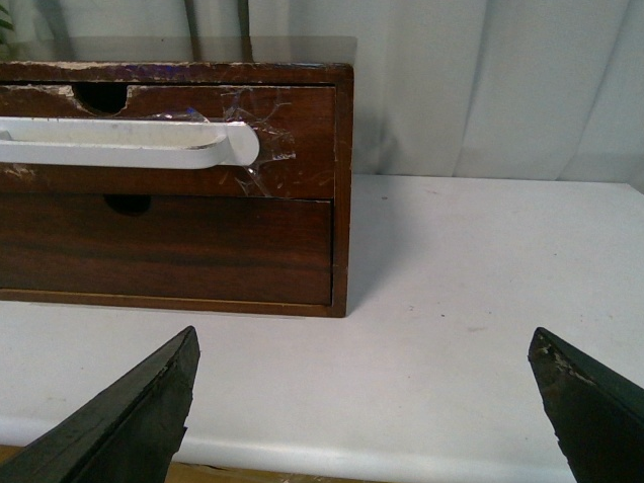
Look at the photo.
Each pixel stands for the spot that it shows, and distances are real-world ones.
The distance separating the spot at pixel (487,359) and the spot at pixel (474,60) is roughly 0.399 m.
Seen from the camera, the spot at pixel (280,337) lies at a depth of 0.344 m.
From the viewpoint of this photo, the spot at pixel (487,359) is 0.323 m away.
